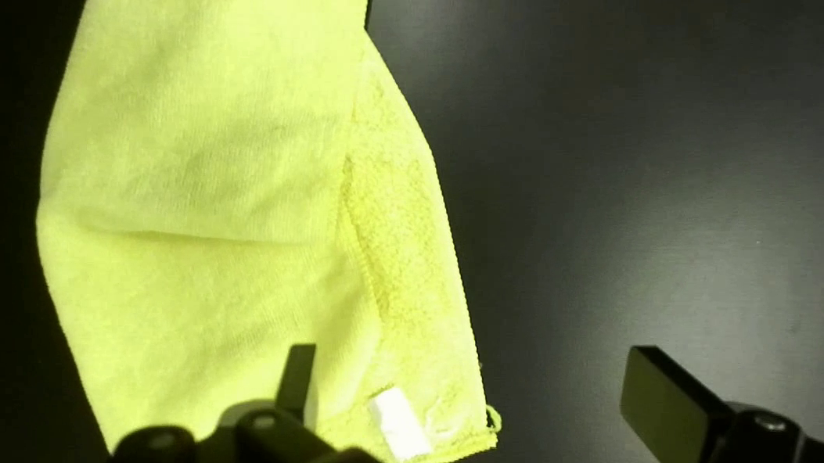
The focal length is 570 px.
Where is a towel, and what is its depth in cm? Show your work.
Position in the image: (242, 225)
Edges: (48, 285), (439, 189)
Size in pixels = sqrt((439 - 48)**2 + (285 - 189)**2) = 403 px
Actual size ~ 19.4 cm
Distance from the camera = focal length * actual size / size in pixels = 570 * 19.4 / 403 = 27.4 cm
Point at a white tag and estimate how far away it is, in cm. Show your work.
Position in the image: (391, 411)
Edges: (382, 393), (415, 456)
Size in pixels = sqrt((415 - 382)**2 + (456 - 393)**2) = 71 px
Actual size ~ 3.7 cm
Distance from the camera = focal length * actual size / size in pixels = 570 * 3.7 / 71 = 29.7 cm
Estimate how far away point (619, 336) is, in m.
0.284
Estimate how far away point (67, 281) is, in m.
0.276
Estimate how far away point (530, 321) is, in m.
0.286
